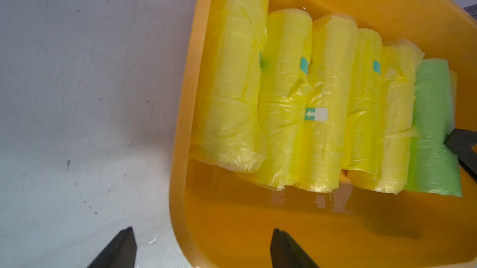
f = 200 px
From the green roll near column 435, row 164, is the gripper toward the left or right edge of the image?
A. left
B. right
A
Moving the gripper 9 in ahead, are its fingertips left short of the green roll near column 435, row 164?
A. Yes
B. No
B
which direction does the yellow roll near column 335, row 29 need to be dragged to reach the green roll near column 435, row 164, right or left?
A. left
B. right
B
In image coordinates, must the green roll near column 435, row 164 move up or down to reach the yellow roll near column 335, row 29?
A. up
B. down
A
